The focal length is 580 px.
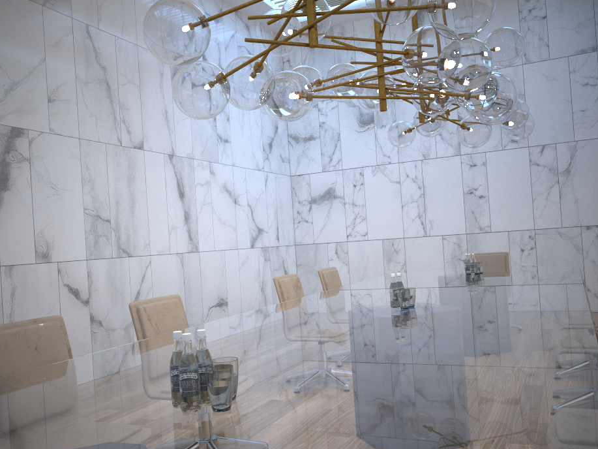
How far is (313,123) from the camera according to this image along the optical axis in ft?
33.7

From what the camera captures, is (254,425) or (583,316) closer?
(254,425)

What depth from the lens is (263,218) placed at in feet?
30.9

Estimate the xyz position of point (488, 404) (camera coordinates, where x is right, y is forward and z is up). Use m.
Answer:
(0.48, 1.46, -0.46)

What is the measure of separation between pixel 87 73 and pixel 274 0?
13.6 ft

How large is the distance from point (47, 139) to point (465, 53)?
13.8 feet

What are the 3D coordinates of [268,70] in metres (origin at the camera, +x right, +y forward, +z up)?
(-0.16, 3.00, 0.79)

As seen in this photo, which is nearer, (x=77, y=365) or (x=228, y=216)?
(x=77, y=365)

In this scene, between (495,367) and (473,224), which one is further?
(473,224)

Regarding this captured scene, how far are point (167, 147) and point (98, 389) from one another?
5644 mm

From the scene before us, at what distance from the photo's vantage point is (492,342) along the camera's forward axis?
2289mm

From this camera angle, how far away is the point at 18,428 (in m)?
1.52

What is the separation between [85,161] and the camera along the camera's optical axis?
5983 mm

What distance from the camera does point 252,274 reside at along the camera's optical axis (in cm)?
895

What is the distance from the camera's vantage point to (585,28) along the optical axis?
8479mm

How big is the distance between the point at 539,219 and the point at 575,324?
21.7ft

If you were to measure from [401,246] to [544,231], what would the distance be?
86.5 inches

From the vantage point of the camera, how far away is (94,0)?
248 inches

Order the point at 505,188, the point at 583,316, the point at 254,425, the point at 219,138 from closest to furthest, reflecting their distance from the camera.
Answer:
the point at 254,425
the point at 583,316
the point at 219,138
the point at 505,188

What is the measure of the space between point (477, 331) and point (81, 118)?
4.85 m

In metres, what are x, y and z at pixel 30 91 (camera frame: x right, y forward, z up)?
(-2.52, 5.43, 1.25)

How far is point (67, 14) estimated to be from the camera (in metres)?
5.92

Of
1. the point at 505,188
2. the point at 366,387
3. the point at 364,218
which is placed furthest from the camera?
the point at 364,218
